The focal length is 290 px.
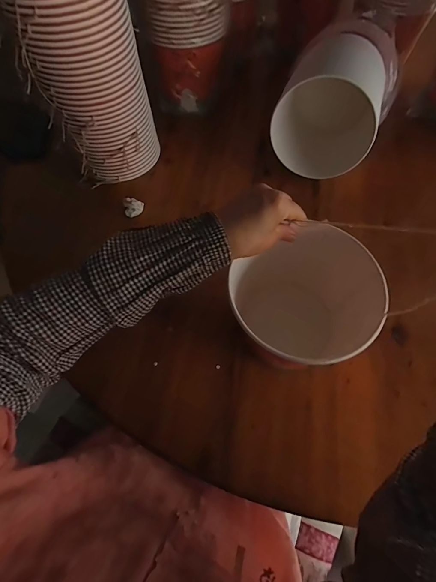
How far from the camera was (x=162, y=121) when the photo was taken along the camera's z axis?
2.041 feet

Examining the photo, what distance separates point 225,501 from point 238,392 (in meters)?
0.195

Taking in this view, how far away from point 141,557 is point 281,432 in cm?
19.3

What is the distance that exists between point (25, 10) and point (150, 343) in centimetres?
42.3

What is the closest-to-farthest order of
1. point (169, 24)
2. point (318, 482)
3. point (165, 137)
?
point (318, 482), point (169, 24), point (165, 137)

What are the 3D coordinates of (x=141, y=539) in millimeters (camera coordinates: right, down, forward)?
(-77, 248, 285)

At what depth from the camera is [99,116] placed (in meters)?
0.449

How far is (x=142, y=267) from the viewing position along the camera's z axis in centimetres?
26.1

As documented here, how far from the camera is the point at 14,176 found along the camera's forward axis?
56.2 centimetres

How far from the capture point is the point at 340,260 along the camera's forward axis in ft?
1.202

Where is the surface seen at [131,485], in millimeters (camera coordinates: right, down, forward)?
(-109, 245, 359)

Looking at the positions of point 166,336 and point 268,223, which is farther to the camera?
point 166,336

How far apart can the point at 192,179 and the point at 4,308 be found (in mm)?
418

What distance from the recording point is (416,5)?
0.545 metres

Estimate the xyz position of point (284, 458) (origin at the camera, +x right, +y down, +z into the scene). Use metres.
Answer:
(0.082, 0.207, 0.352)

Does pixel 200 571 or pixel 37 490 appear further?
pixel 200 571

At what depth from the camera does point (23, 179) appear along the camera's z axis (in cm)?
56.8

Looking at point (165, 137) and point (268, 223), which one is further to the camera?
point (165, 137)

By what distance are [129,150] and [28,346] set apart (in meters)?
0.397

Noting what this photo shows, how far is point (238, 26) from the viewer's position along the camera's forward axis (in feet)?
2.201

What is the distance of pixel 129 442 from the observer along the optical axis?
1.630 ft

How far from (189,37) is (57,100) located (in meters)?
0.264

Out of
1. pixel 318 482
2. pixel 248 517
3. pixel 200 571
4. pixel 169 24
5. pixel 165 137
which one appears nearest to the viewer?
pixel 200 571
